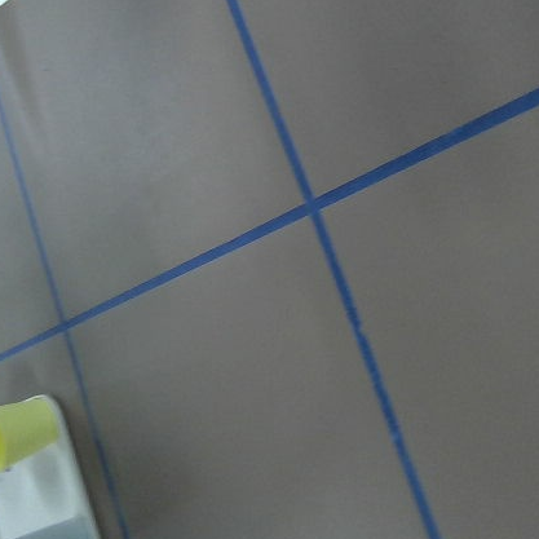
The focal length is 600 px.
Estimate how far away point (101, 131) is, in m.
0.642
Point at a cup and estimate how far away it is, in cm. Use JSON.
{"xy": [13, 431], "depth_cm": 69.9}
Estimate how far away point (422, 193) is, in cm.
41.3
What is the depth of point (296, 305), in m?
0.492
